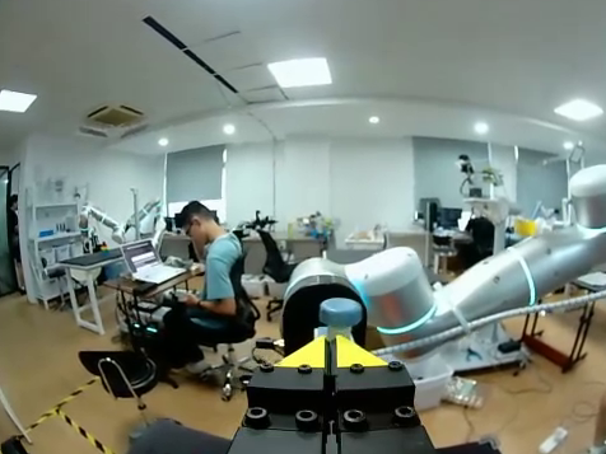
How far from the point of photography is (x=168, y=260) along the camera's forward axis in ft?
6.616

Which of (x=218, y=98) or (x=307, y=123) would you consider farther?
(x=307, y=123)

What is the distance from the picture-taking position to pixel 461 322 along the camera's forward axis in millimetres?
309

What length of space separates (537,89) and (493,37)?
1245 mm

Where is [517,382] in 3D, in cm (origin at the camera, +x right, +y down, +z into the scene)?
(146.1, 107.8, 119.1)

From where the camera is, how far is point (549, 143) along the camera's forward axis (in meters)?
3.370

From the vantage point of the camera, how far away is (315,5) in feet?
4.749

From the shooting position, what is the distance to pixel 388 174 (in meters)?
4.760

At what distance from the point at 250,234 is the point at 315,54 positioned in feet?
8.807

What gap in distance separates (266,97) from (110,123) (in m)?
2.473

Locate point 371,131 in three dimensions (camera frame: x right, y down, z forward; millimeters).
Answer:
(1188, -1722, 4521)

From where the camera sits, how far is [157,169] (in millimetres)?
5526

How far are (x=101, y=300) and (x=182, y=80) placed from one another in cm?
304.1

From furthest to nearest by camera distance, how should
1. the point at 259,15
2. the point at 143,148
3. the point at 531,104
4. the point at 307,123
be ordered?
1. the point at 143,148
2. the point at 307,123
3. the point at 531,104
4. the point at 259,15

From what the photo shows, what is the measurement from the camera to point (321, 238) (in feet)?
11.702

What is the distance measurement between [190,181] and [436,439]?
588.9cm

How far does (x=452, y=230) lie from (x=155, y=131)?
5.248m

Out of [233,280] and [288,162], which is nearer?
[233,280]

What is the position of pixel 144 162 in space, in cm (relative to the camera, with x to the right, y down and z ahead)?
(-350.7, -144.0, 509.8)

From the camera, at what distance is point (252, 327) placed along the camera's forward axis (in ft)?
5.049

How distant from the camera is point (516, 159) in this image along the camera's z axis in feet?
13.794

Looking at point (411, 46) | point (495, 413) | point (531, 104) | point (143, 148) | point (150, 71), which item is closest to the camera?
point (495, 413)

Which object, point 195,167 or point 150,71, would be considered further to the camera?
point 195,167
